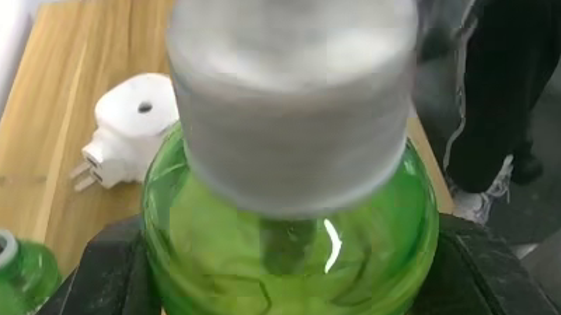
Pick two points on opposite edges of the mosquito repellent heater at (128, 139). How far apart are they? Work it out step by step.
True span ≈ 7.4 cm
Opposite edges: (115, 183), (148, 73)
Span in pixels = √((148 − 115)² + (183 − 73)²) = 115 px
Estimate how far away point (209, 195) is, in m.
0.068
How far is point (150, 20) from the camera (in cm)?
46.0
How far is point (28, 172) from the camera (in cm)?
34.9
